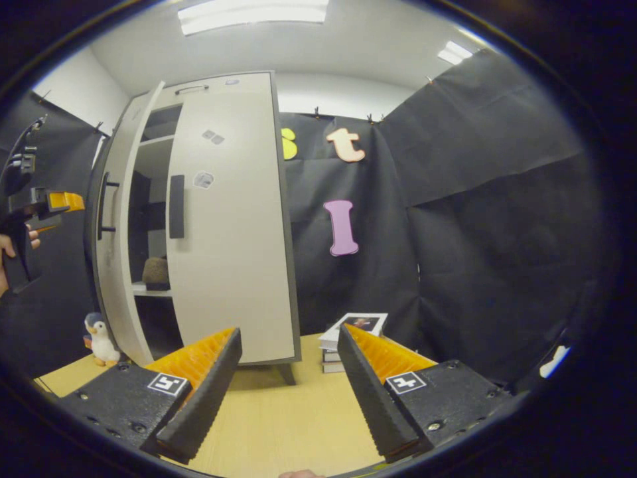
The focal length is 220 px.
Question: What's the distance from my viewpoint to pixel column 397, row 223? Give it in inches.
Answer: 42.0in.

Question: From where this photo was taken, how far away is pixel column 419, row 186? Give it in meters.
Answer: About 0.993m.

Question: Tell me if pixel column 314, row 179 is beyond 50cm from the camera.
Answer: yes

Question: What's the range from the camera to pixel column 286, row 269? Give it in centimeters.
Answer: That's 43.4cm.

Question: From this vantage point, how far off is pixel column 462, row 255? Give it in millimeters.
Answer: Roughly 821mm.

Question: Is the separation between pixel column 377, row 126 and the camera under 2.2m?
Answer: yes

